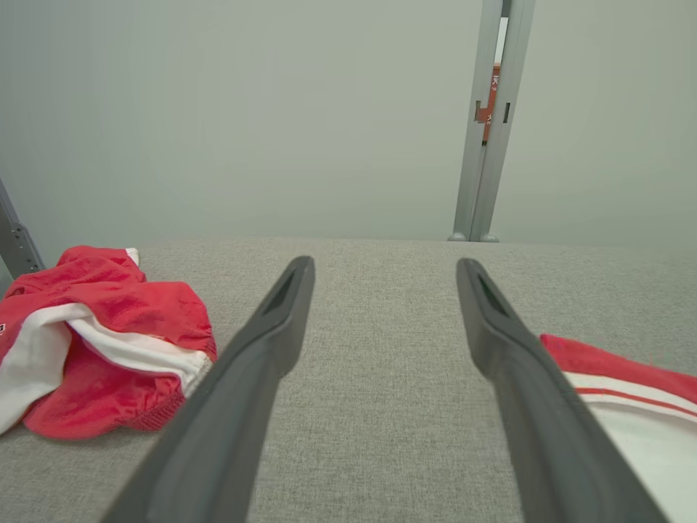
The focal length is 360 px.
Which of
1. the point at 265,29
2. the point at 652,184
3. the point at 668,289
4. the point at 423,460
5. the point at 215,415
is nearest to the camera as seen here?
the point at 215,415

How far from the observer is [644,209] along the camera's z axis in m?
0.67

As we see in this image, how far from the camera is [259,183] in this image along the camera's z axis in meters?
0.72

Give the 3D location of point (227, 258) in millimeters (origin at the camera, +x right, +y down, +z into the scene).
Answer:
(-134, -4, 403)

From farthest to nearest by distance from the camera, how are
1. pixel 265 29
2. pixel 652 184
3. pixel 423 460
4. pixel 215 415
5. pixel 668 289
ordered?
1. pixel 652 184
2. pixel 265 29
3. pixel 668 289
4. pixel 423 460
5. pixel 215 415

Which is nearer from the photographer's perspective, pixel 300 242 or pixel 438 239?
pixel 300 242

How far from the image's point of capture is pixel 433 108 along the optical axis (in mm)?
616

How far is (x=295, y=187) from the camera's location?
2.353 ft

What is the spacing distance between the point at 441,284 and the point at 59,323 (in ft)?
0.93

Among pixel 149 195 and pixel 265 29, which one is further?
pixel 149 195

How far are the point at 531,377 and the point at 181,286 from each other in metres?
0.22

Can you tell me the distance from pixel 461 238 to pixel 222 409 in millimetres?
723

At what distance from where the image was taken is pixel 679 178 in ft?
2.06

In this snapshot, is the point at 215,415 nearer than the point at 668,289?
Yes

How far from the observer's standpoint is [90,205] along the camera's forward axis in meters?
0.78

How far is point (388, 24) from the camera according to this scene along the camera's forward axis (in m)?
0.56

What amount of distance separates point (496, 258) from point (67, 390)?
0.38 metres

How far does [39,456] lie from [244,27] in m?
0.63

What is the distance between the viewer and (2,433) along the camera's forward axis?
0.22m

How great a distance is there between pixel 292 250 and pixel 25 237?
792mm

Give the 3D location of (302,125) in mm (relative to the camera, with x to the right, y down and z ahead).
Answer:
(-85, -253, 653)

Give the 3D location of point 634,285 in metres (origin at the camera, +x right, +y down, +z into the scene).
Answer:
(0.286, 0.025, 0.332)

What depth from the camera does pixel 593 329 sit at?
0.900ft
